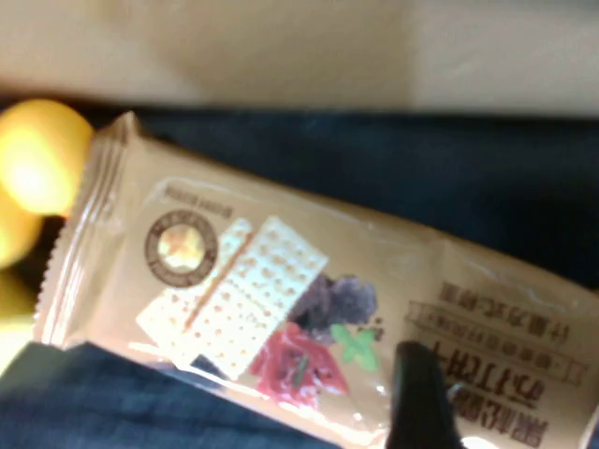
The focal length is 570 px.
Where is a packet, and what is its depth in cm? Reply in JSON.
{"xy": [271, 295], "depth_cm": 12.0}
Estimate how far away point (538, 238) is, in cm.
14.8
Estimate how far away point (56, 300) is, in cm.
12.6
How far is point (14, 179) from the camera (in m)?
0.135
